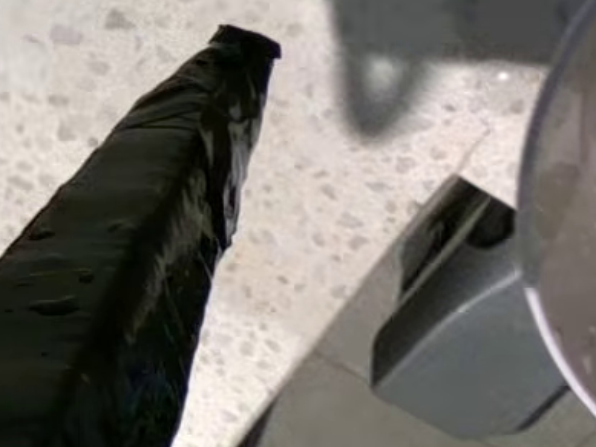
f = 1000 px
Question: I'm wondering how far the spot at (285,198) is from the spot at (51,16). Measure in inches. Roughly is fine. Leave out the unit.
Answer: 2

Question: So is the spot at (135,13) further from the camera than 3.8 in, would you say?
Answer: Yes

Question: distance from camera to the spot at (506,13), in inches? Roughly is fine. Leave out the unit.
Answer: 7

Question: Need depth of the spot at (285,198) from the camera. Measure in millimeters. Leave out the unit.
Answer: 204

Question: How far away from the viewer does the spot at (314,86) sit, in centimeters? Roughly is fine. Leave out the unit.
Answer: 19

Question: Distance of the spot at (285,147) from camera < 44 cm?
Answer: Yes

